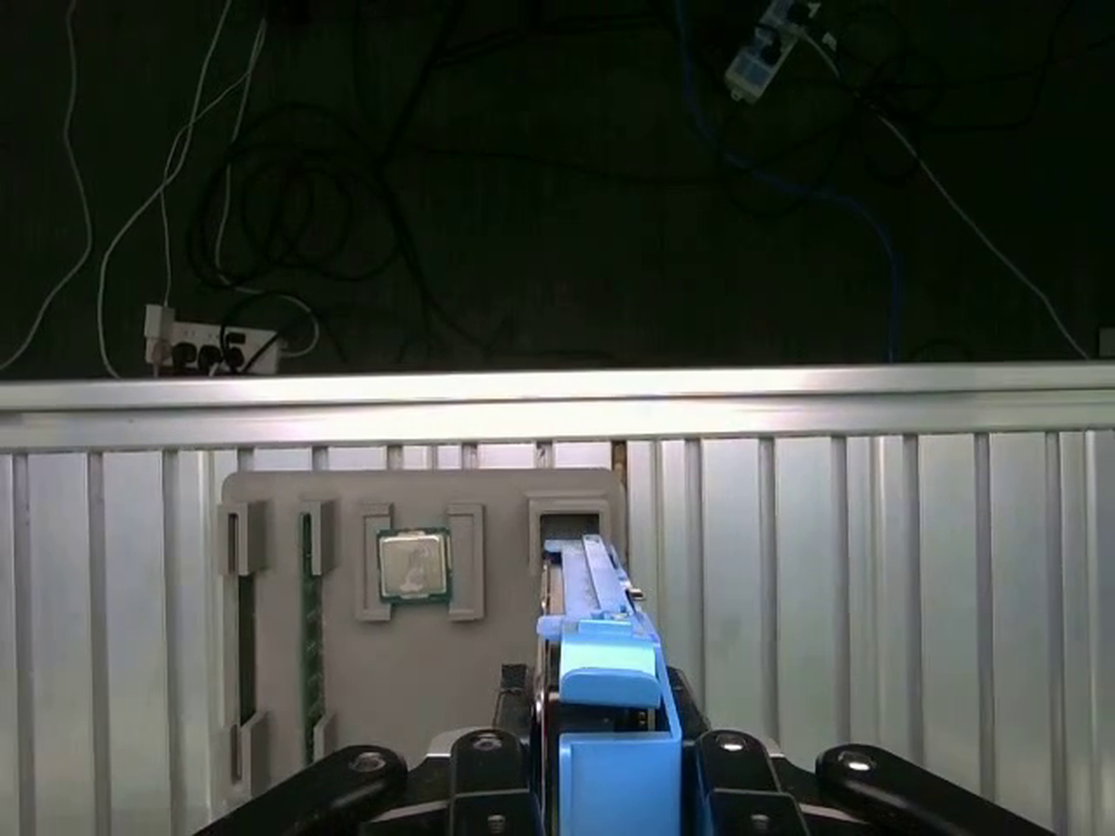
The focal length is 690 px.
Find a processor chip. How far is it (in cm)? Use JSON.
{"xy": [413, 566], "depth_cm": 34.6}
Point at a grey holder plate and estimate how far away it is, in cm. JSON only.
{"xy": [279, 732], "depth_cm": 35.5}
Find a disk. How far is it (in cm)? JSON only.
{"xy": [593, 601], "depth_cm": 17.5}
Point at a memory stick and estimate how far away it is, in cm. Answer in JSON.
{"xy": [310, 627], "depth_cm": 34.1}
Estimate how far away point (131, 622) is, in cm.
36.3
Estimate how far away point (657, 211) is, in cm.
120.5
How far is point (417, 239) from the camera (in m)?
1.197
